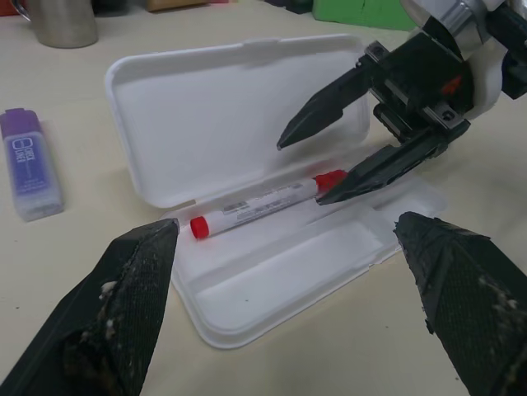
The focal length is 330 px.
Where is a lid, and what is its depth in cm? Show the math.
Pixel: (202, 115)
Opposite edges: (231, 45), (249, 182)
Size in the image = √((249 − 231)² + (182 − 45)²) = 138 px
Real size ≈ 9.0 cm
Distance = focal length × real size / size in the image = 330 × 9.0 / 138 = 21.5 cm
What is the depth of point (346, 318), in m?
0.177
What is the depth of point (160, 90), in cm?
18.7
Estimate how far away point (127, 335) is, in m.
0.064
